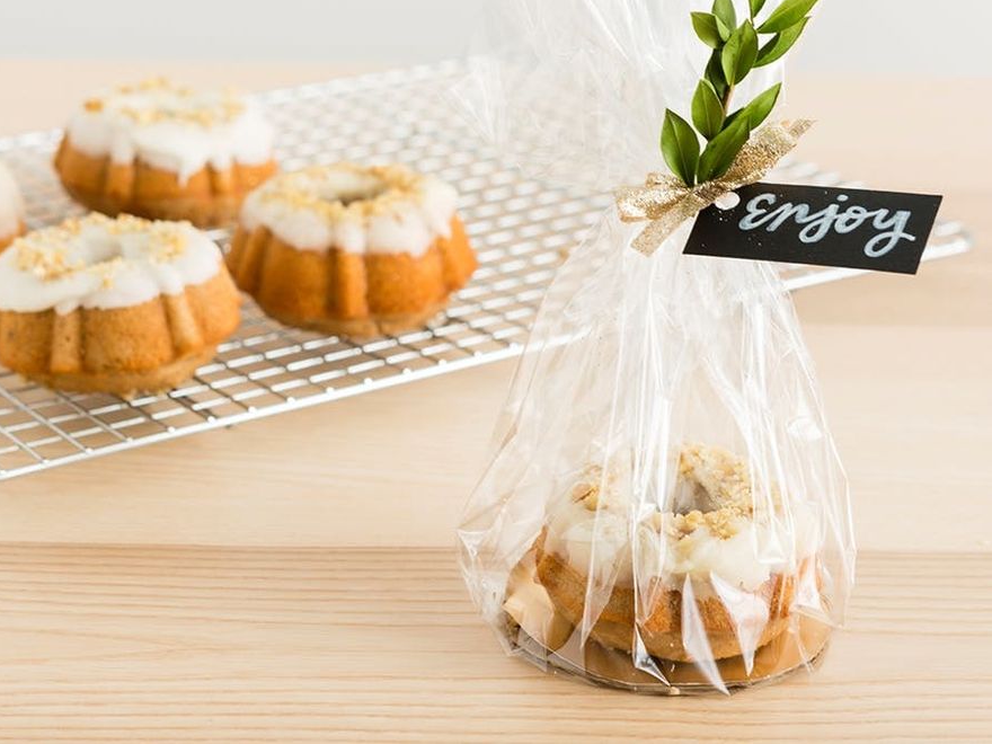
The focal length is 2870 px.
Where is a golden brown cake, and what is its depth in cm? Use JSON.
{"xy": [678, 560], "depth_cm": 87.2}
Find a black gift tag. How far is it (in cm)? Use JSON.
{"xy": [818, 227], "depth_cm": 87.2}
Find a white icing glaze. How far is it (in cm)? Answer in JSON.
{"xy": [669, 550], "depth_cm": 87.4}
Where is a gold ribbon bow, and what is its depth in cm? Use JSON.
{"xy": [689, 200], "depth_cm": 88.6}
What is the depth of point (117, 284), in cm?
109.3
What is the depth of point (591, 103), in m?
0.918
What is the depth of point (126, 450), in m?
1.068
